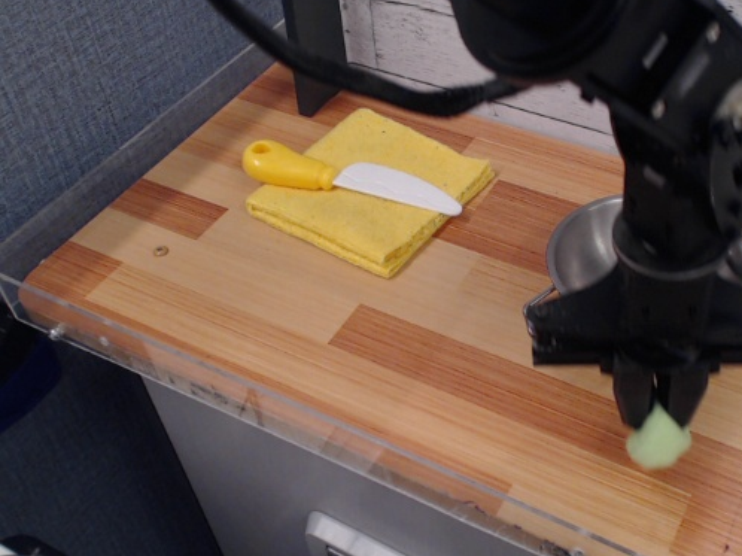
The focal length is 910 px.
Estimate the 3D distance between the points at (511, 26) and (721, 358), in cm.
20.4
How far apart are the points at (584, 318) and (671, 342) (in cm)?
3.3
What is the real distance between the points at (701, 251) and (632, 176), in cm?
3.5
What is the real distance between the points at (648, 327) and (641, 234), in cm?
4.3
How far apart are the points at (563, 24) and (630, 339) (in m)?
0.177
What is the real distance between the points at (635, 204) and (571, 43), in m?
0.117
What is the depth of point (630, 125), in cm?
29.0
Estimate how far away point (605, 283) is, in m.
0.352
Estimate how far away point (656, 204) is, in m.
0.286
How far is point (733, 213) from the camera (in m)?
0.278
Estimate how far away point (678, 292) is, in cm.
31.4
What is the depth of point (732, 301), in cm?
34.1
